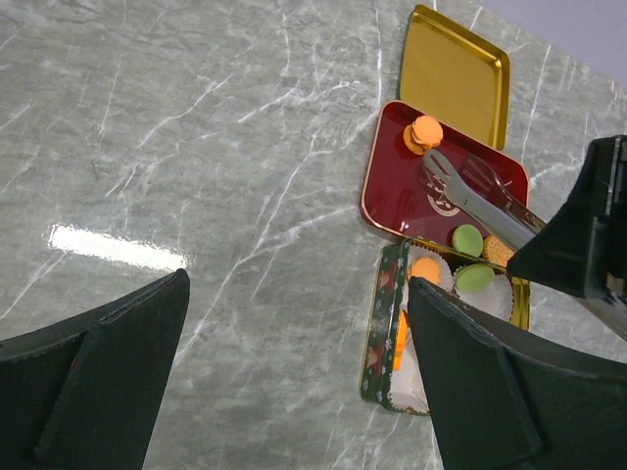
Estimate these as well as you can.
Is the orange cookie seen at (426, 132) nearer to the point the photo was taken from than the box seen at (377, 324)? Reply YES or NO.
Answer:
NO
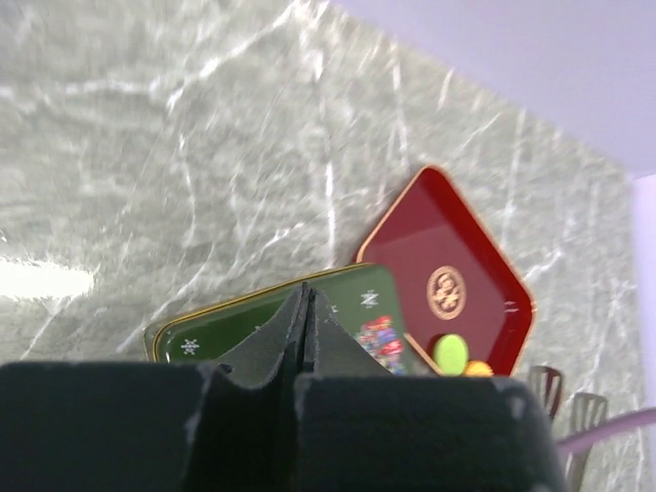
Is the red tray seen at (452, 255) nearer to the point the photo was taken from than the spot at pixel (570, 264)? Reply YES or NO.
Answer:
YES
